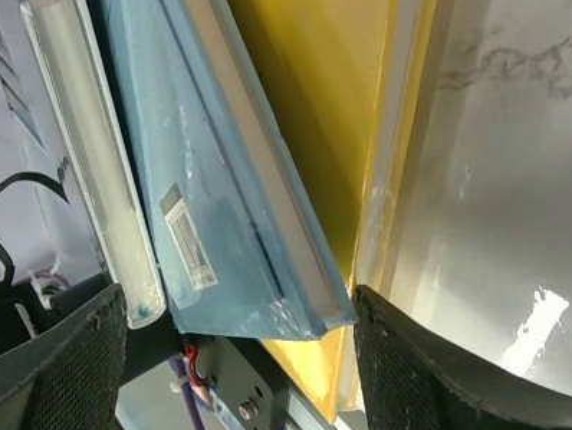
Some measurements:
How far would I have to move to get from point (x=143, y=394) to point (x=66, y=97) in a straight line?
A) 164.3 cm
B) 107.1 cm
C) 45.5 cm
D) 69.8 cm
=> C) 45.5 cm
How far would I have to move to get from point (x=450, y=38) to point (x=135, y=193) in a straight line?
A) 12.6 cm
B) 5.9 cm
C) 4.0 cm
D) 8.6 cm
=> A) 12.6 cm
How far would I have to move to get from point (x=414, y=335) to point (x=85, y=52) in a straight line?
A) 20.7 cm
B) 5.0 cm
C) 8.0 cm
D) 12.9 cm
=> D) 12.9 cm
Along the viewing direction, how far away is point (x=450, y=38)?
A) 11.9 cm
B) 16.9 cm
C) 24.0 cm
D) 34.1 cm
=> A) 11.9 cm
Range to point (x=85, y=52)?
A) 17.0 cm
B) 26.0 cm
=> A) 17.0 cm
